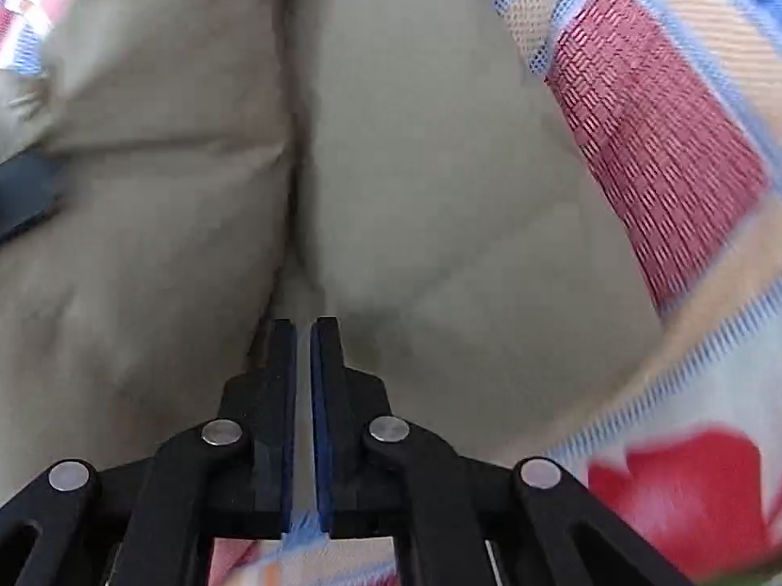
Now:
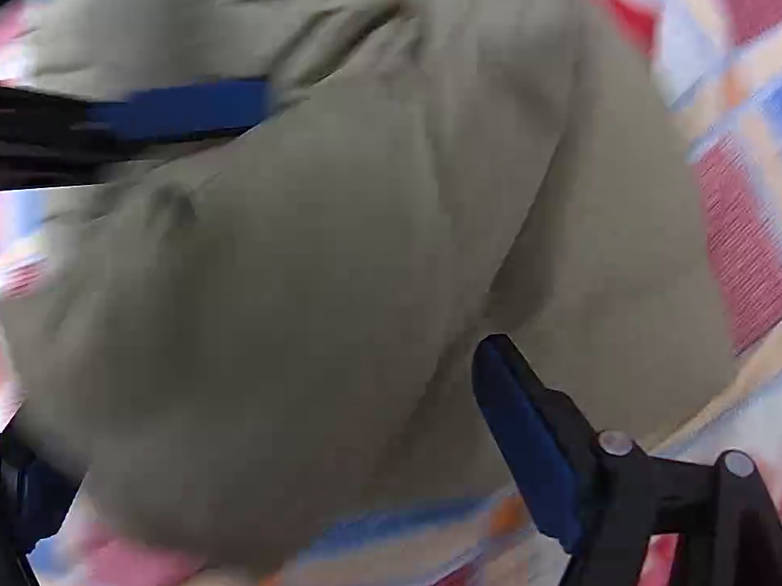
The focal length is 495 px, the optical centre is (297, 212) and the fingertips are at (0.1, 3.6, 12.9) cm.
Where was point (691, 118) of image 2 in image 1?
out of view
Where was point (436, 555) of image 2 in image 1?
[379, 548]
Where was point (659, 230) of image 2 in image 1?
[506, 163]
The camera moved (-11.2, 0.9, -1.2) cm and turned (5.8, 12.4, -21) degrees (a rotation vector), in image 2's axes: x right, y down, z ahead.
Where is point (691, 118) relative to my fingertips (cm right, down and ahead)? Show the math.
Match in image 1: out of view, so can't triangulate
Depth: about 17.5 cm
Right of the camera: about 18.6 cm
Down from the camera: about -4.5 cm
Offset = (right, down, depth) - fingertips = (18.6, -4.5, 17.5) - (0.1, 3.6, 12.9) = (18.5, -8.1, 4.6) cm
Between the fingers? no
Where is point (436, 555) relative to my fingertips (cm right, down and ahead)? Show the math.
Match in image 1: (379, 548)
Lens distortion: too large to triangulate
Depth: about 16.3 cm
Right of the camera: about 5.8 cm
Down from the camera: about 14.3 cm
Offset = (right, down, depth) - fingertips = (5.8, 14.3, 16.3) - (0.1, 3.6, 12.9) = (5.7, 10.7, 3.4) cm
Between the fingers? no
